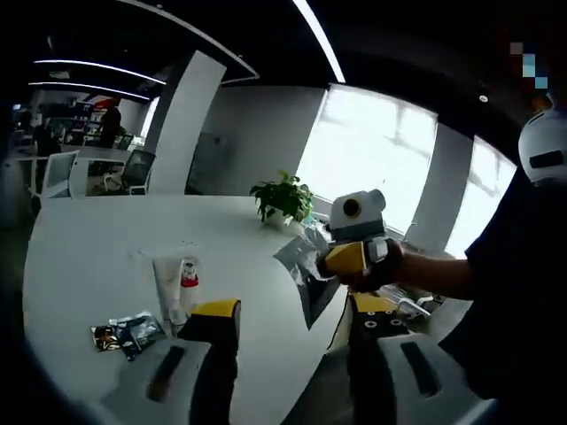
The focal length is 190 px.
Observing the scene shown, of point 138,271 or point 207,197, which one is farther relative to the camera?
point 207,197

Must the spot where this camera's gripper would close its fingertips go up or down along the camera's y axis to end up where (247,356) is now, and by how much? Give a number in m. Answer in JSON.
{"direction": "down", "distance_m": 0.254}

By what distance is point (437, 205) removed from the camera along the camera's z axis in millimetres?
1822

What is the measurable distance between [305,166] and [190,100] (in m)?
2.095

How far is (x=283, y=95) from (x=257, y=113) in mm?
570

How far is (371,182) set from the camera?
228.6 centimetres

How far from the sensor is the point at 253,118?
116.03 inches

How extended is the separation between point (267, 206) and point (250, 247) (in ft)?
1.191

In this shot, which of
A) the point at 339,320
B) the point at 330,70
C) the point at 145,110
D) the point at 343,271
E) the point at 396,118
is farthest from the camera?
the point at 145,110

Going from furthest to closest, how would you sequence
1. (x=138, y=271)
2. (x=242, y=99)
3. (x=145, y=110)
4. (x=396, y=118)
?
(x=145, y=110)
(x=242, y=99)
(x=396, y=118)
(x=138, y=271)

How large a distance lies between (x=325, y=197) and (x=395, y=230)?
1078 mm

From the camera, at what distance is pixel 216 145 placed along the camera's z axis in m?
3.236

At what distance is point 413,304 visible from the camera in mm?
1019

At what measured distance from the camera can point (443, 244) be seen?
70.05 inches

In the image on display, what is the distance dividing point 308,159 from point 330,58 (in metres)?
1.485

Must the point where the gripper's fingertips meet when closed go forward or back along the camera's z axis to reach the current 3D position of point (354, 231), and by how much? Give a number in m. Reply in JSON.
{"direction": "forward", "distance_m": 0.115}

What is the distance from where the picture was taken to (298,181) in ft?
4.098

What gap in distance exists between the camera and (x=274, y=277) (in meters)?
0.646

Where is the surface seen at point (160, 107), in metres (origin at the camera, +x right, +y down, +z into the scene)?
(-2.010, -1.673, 2.117)

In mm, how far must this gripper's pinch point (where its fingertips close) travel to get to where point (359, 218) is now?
155

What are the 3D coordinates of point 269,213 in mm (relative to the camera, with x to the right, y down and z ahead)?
(-105, 7, 1131)

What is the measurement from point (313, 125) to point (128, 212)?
8.421 feet

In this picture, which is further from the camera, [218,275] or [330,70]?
[330,70]

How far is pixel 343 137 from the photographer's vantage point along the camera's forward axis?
241.4 cm

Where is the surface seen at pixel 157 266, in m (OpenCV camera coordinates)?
(-0.211, 0.087, 0.242)

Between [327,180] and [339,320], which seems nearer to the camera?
[339,320]

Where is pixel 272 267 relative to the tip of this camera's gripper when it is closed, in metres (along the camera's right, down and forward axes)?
(-0.055, 0.166, 0.586)
